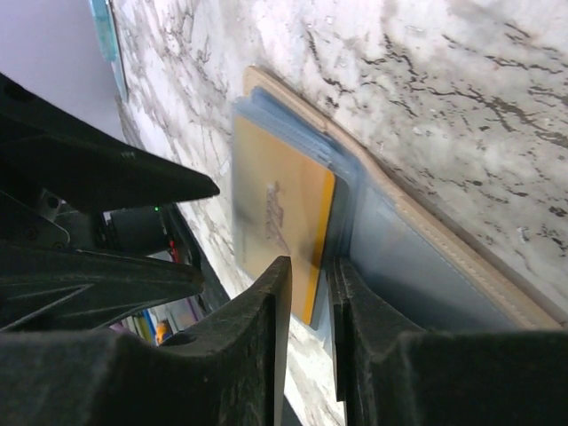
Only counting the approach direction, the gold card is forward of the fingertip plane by 2.4 cm.
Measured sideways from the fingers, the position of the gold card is 1.1 cm left.
